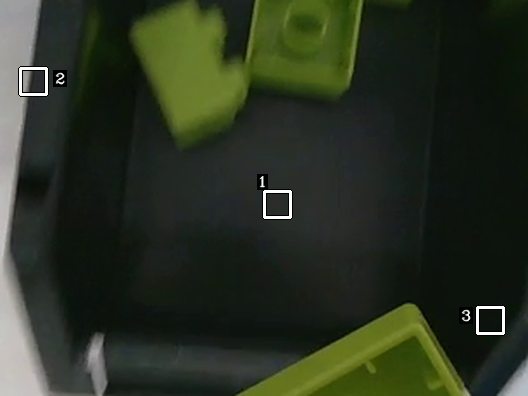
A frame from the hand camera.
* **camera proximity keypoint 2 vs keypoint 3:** Keypoint 2.
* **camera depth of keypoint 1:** 8.6 in.
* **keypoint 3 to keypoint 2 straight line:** 4.7 in.
